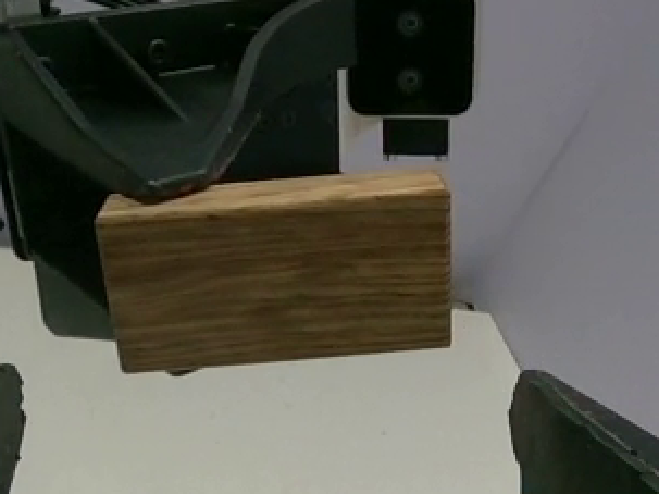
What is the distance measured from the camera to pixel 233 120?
175 mm

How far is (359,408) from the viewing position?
75.7cm

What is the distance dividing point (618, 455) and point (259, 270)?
0.222 ft

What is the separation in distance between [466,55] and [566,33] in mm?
579

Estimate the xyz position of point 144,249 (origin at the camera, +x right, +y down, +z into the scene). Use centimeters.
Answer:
(-3.2, 0.0, 14.5)

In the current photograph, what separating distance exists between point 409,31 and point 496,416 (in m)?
0.61

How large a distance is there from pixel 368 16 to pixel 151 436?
45.0 cm

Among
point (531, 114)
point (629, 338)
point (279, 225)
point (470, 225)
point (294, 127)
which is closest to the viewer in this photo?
point (279, 225)

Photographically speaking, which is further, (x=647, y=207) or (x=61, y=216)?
(x=647, y=207)

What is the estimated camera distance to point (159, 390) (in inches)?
26.84

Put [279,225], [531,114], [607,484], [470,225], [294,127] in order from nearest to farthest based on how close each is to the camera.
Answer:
[607,484] → [279,225] → [294,127] → [531,114] → [470,225]

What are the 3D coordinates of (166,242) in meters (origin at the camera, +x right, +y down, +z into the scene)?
(-0.028, -0.001, 0.144)

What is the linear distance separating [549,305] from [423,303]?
756 millimetres

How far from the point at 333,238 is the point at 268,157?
8.2cm

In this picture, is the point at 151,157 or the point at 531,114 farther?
the point at 531,114

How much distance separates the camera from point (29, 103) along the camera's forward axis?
19.1 centimetres

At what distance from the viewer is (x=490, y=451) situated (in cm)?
78.0

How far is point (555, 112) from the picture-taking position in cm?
87.0

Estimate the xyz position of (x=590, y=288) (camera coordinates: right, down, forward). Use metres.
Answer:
(0.250, 0.040, 0.829)

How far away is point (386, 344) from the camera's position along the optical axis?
0.15m

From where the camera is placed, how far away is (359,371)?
79.5 cm

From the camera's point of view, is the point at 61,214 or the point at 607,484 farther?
the point at 61,214

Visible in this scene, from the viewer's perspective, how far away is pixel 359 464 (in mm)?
703
